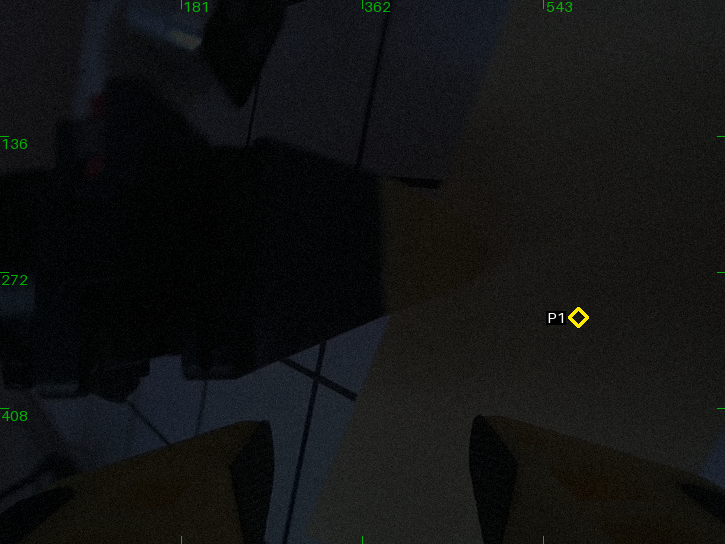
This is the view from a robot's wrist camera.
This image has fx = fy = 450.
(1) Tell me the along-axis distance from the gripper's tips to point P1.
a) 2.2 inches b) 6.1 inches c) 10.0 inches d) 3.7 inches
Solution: a
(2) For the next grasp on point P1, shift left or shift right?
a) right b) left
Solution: a
